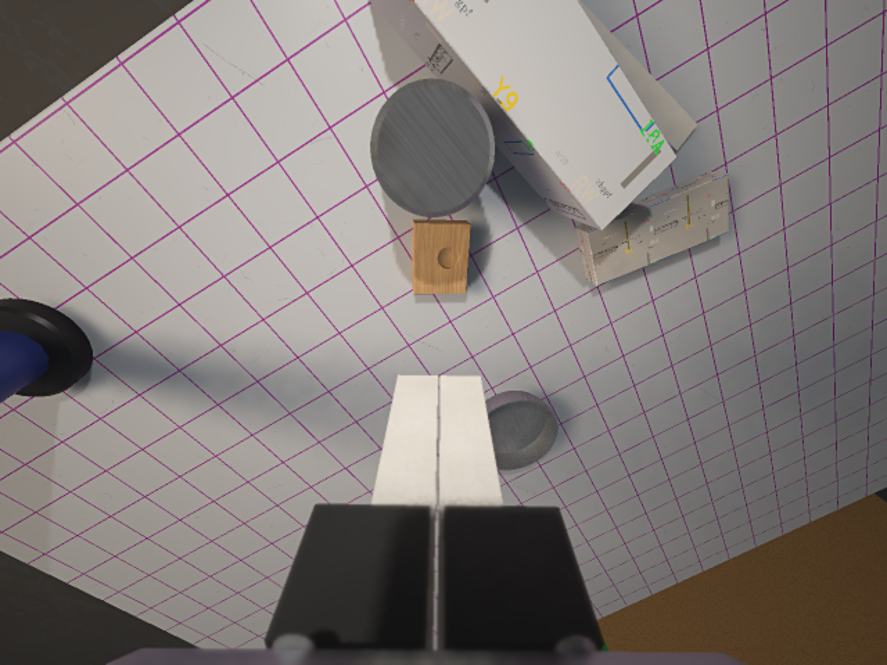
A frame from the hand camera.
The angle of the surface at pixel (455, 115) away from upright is 90°.
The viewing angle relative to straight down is 28°.
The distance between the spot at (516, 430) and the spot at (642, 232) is 0.26 m.
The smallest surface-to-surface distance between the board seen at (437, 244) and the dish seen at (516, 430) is 0.14 m.
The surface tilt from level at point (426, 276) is 0°.
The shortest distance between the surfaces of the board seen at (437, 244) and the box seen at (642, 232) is 0.11 m.
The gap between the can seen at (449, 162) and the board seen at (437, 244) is 0.02 m.
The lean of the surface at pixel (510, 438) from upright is 90°.
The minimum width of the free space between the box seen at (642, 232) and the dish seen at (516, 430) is 0.14 m.
